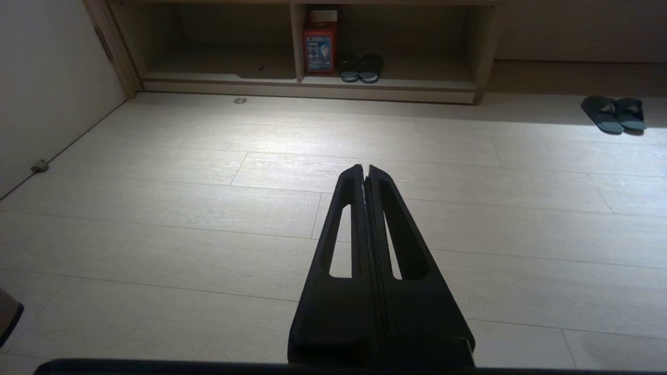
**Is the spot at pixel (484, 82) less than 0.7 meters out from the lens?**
No

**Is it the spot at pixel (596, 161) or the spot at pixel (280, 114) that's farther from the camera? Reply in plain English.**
Of the spot at pixel (596, 161) and the spot at pixel (280, 114), the one with the larger depth is the spot at pixel (280, 114).

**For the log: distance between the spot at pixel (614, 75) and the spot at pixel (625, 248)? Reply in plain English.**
The 3D distance between the spot at pixel (614, 75) and the spot at pixel (625, 248) comes to 1.22 meters.

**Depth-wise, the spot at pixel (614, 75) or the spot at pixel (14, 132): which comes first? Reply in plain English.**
In the comparison between the spot at pixel (614, 75) and the spot at pixel (14, 132), the closer to the camera is the spot at pixel (14, 132).

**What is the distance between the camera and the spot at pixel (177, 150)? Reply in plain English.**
Seen from the camera, the spot at pixel (177, 150) lies at a depth of 1.29 meters.

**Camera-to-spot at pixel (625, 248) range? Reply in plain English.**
The distance from the camera to the spot at pixel (625, 248) is 0.92 meters.

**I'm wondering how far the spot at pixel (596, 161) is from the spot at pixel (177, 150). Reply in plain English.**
The straight-line distance between the spot at pixel (177, 150) and the spot at pixel (596, 161) is 1.54 meters.

